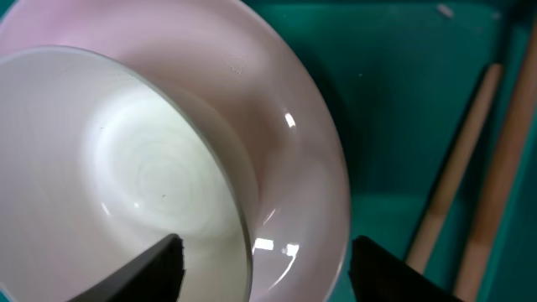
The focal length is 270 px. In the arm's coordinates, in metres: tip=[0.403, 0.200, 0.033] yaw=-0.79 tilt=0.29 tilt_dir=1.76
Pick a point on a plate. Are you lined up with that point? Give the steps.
Plate: at (302, 143)
Where the gripper would land: (281, 211)
Error right in the image ≈ 0.008 m
Error up in the image ≈ 0.032 m
Image right, in the arm's axes = (cos(yaw), sin(yaw)) = (cos(-0.79), sin(-0.79)) = (0.704, -0.710)
Image up, in the arm's axes = (-sin(yaw), cos(yaw)) = (0.710, 0.704)
Move = error right × image right + error up × image up = 0.008 × (0.704, -0.710) + 0.032 × (0.710, 0.704) = (0.028, 0.017) m
Target = tip + move = (0.403, 0.200) + (0.028, 0.017) = (0.431, 0.217) m
Length of the move = √(0.028² + 0.017²) = 0.033 m
Lined up (within 0.02 m)? 0.033 ≥ 0.02, so no
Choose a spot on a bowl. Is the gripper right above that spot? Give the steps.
Bowl: at (126, 168)
Where the gripper would land: (281, 211)
Error right in the image ≈ -0.078 m
Error up in the image ≈ 0.014 m
Image right, in the arm's axes = (cos(yaw), sin(yaw)) = (cos(-0.79), sin(-0.79)) = (0.704, -0.710)
Image up, in the arm's axes = (-sin(yaw), cos(yaw)) = (0.710, 0.704)
Move = error right × image right + error up × image up = -0.078 × (0.704, -0.710) + 0.014 × (0.710, 0.704) = (-0.045, 0.065) m
Target = tip + move = (0.403, 0.200) + (-0.045, 0.065) = (0.358, 0.265) m
Length of the move = √((-0.045)² + 0.065²) = 0.079 m
Lined up (within 0.02 m)? 0.079 ≥ 0.02, so no
